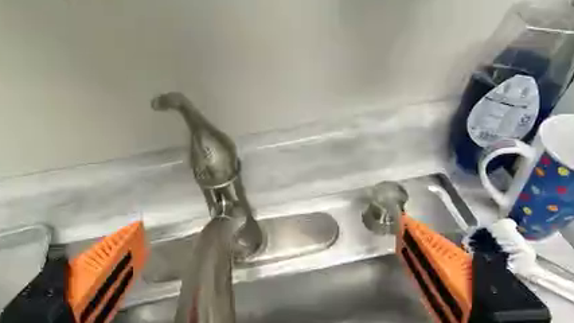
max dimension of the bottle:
21.0 cm
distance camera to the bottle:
31.1 cm
